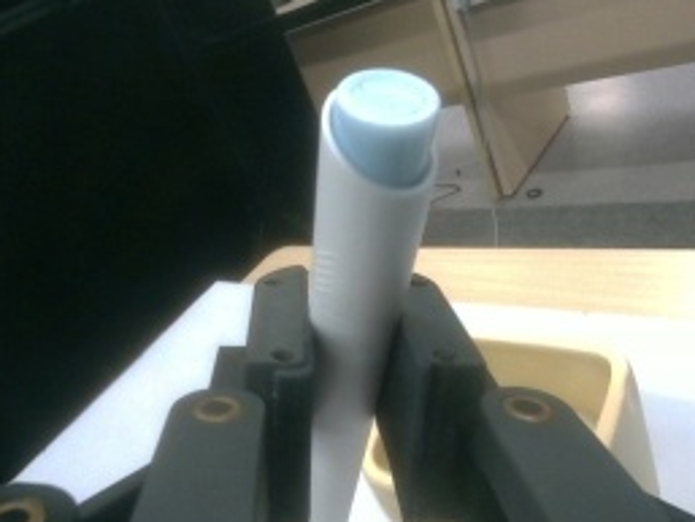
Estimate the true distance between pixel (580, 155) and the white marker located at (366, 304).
Close to 2.03 m.
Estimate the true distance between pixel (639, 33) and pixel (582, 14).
Close to 0.13 m.
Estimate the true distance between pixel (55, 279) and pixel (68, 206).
Close to 0.16 m.
